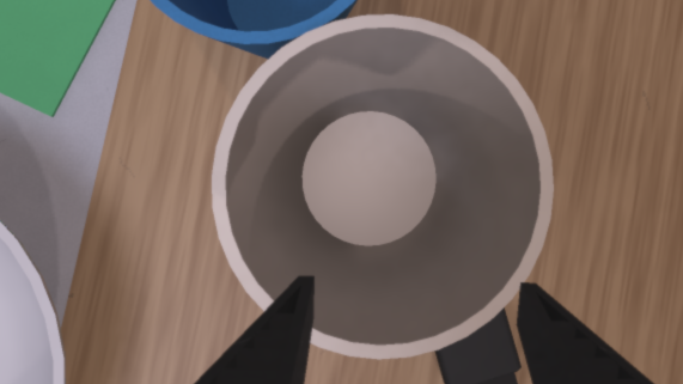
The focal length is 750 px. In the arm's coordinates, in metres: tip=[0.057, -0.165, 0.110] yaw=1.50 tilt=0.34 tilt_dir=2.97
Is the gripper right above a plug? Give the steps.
Plug: pixel (482, 357)
Where the gripper would land: (382, 240)
Gap right in the image ≈ 0.035 m
Gap up in the image ≈ -0.037 m
Image right, in the arm's axes = (cos(yaw), sin(yaw)) = (cos(1.50), sin(1.50)) = (0.071, 0.997)
Image up, in the arm's axes = (-sin(yaw), cos(yaw)) = (-0.997, 0.071)
Move = gap right × image right + gap up × image up = 0.035 × (0.071, 0.997) + (-0.037) × (-0.997, 0.071) = (0.039, 0.032) m
Target = tip + move = (0.057, -0.165) + (0.039, 0.032) = (0.096, -0.133) m
Distance to move = √(0.039² + 0.032²) = 0.050 m
Lined up (within 0.02 m)? 0.050 ≥ 0.02, so no
